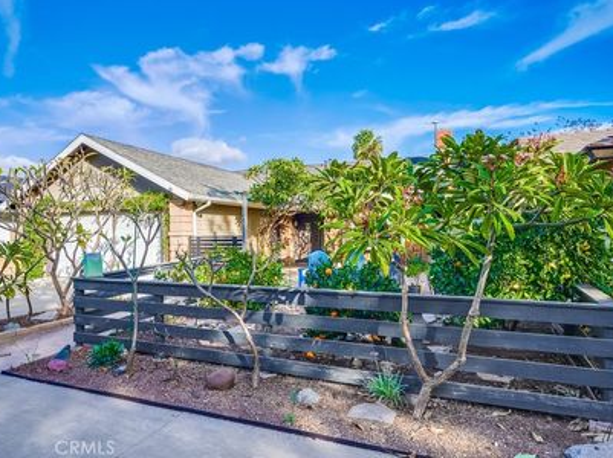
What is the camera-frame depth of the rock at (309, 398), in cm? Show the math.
Edge pixels: (294, 397), (321, 397)
Physical span across the view ≈ 23.8 cm
Span in pixels = 321 - 294 = 27 px
Focal length ≈ 400 px
Distance = focal length × physical span / span in pixels = 400 × 23.8 / 27 = 352.6 cm
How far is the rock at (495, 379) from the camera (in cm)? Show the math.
Edge pixels: (477, 376), (513, 380)
Physical span across the view ≈ 35.0 cm
Span in pixels = √((513 - 477)² + (380 - 376)²) = 36 px
Distance = focal length × physical span / span in pixels = 400 × 35.0 / 36 = 388.9 cm
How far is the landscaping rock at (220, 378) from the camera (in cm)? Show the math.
Edge pixels: (205, 379), (236, 379)
Physical span across the view ≈ 30.7 cm
Span in pixels = 236 - 205 = 31 px
Distance = focal length × physical span / span in pixels = 400 × 30.7 / 31 = 396.1 cm
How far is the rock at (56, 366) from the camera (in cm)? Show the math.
Edge pixels: (47, 364), (68, 366)
Physical span across the view ≈ 24.1 cm
Span in pixels = √((68 - 47)² + (366 - 364)²) = 21 px
Distance = focal length × physical span / span in pixels = 400 × 24.1 / 21 = 459.0 cm
